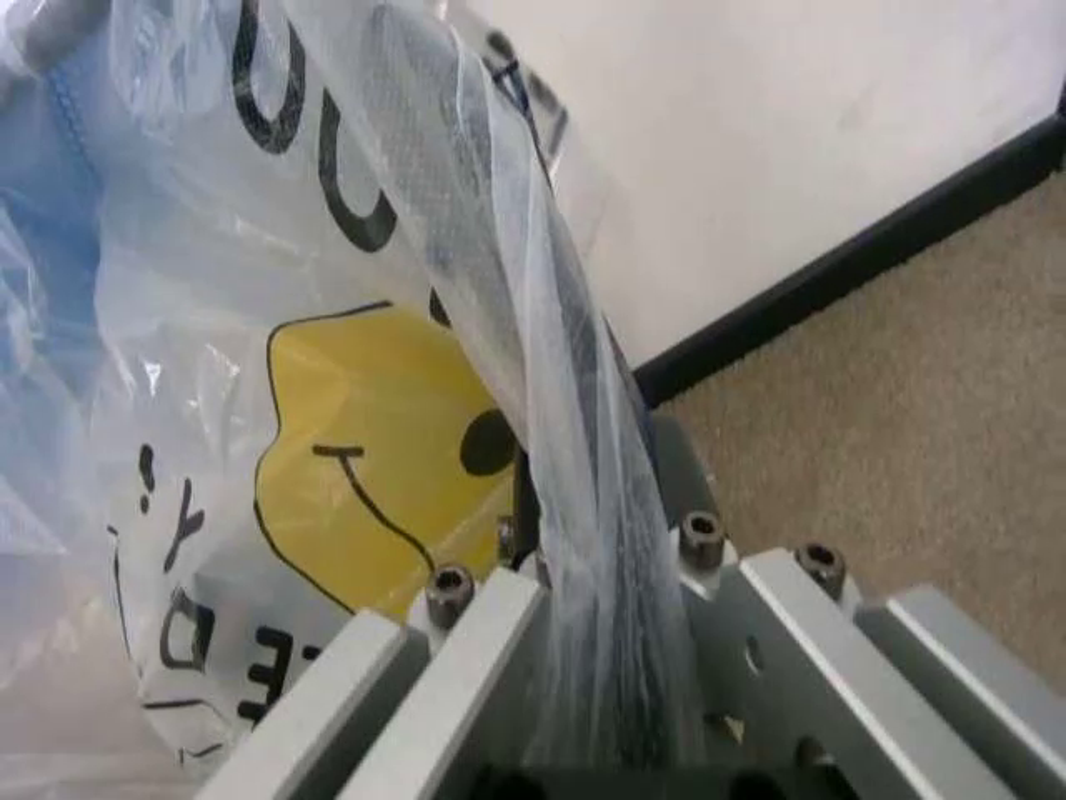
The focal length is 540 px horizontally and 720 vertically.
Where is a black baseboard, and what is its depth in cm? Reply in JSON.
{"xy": [1030, 157], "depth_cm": 47.8}
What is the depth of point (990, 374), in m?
0.449
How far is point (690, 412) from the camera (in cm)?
55.5
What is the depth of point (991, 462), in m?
0.425
